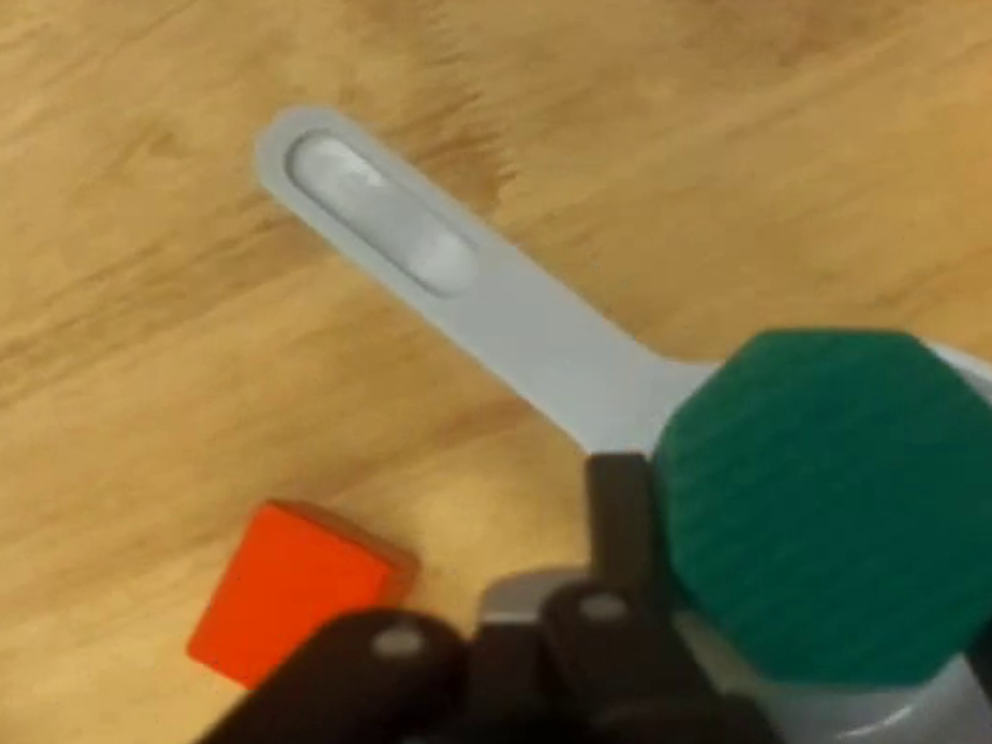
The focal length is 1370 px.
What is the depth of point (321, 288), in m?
0.289
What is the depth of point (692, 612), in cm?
14.8
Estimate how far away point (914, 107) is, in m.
0.286
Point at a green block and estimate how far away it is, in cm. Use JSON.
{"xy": [840, 509], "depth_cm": 14.8}
